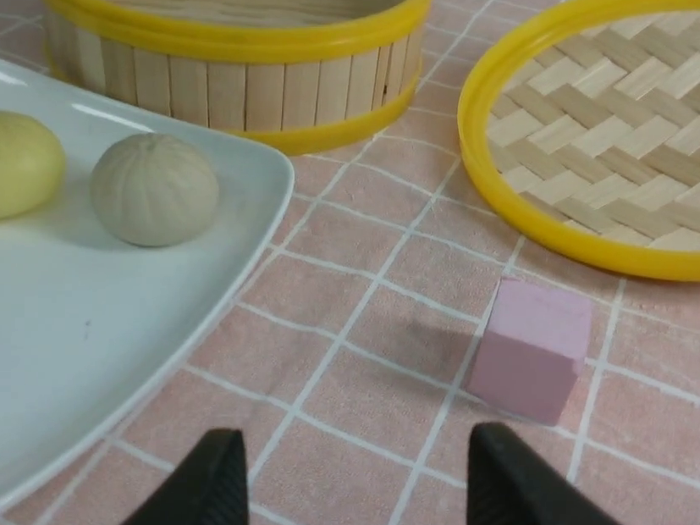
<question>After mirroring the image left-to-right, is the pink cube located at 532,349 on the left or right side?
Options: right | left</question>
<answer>left</answer>
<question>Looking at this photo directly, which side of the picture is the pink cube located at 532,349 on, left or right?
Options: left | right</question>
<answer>right</answer>
